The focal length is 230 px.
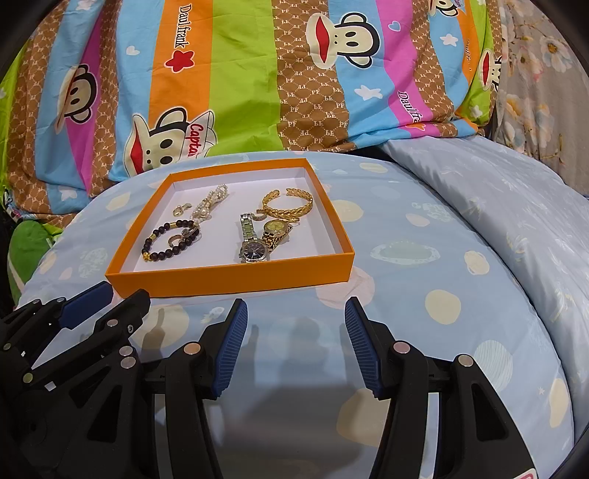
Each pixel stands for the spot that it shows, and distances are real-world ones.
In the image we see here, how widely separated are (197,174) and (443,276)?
33.4 cm

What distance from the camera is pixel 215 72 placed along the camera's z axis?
14.11 inches

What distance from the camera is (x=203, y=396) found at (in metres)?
0.061

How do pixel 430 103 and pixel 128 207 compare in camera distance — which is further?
pixel 430 103

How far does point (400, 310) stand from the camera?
0.156 meters

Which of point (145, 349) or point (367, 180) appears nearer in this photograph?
point (145, 349)

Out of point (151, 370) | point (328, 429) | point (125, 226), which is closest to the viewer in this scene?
point (151, 370)

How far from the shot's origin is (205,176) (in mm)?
305

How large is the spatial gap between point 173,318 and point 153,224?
0.143 m

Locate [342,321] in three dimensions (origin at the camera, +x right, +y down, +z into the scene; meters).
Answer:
(0.033, 0.052, 0.153)

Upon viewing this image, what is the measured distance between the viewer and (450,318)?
0.476ft

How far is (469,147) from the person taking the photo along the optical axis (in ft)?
1.446

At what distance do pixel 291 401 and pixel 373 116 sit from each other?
0.512m

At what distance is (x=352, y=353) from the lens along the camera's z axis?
13.4 cm

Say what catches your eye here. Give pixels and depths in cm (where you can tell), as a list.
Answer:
- gold cuff bangle (289, 205)
- silver watch (252, 243): 19.9 cm
- dark bead bracelet (170, 241)
- pale blue duvet (497, 206)
- orange tray (228, 282): 16.1 cm
- gold watch (276, 230): 20.8 cm

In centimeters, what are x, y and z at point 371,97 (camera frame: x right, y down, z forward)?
(16.8, -33.4, 40.5)

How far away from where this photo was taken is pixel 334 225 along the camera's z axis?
20.3 centimetres

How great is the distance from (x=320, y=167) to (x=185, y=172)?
0.214 meters
